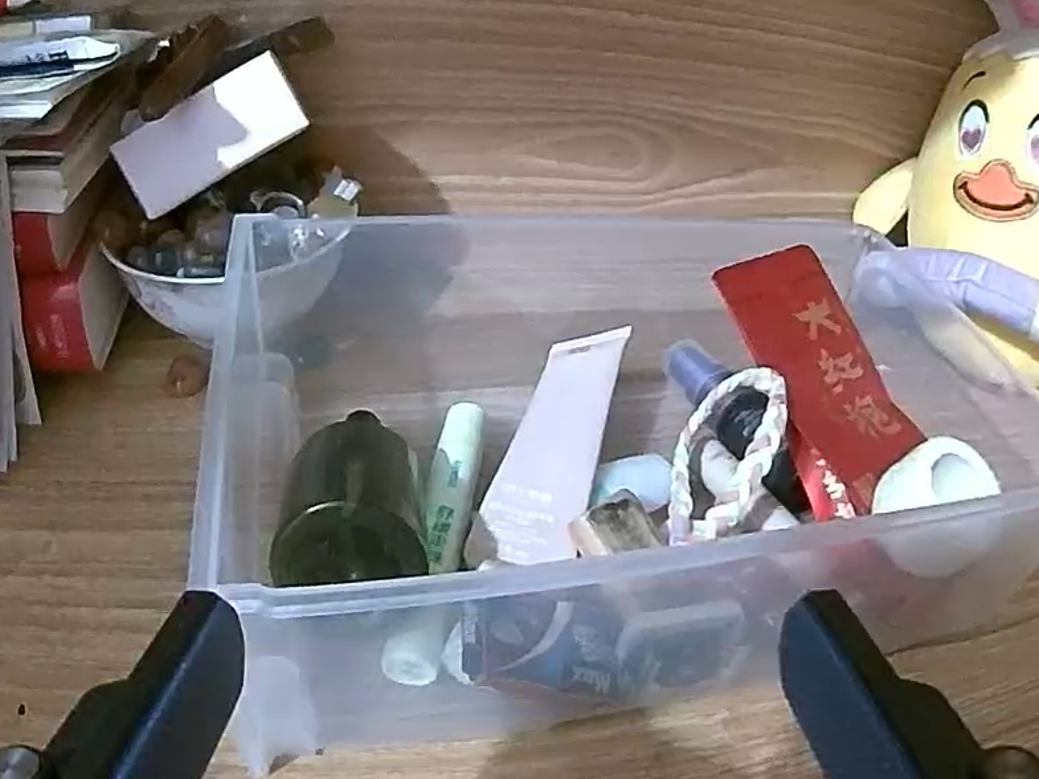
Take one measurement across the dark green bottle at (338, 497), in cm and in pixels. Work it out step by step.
True size ≈ 3.8 cm
Opposite edges: (283, 502), (417, 490)
Size in the image = √((417 − 283)² + (502 − 490)²) = 135 px
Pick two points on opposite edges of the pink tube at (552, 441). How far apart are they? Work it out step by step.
True size ≈ 2.9 cm
Opposite edges: (516, 432), (600, 453)
Size in the image = √((600 − 516)² + (453 − 432)²) = 87 px
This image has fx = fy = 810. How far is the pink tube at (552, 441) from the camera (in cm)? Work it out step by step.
Depth = focal length × true size ÷ size in the image = 810 × 2.9 ÷ 87 = 27.0 cm
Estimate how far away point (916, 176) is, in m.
0.383
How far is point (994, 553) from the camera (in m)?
0.210
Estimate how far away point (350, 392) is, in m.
0.316
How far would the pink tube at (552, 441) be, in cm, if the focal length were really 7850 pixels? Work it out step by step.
Depth = focal length × true size ÷ size in the image = 7850 × 2.9 ÷ 87 = 261.7 cm
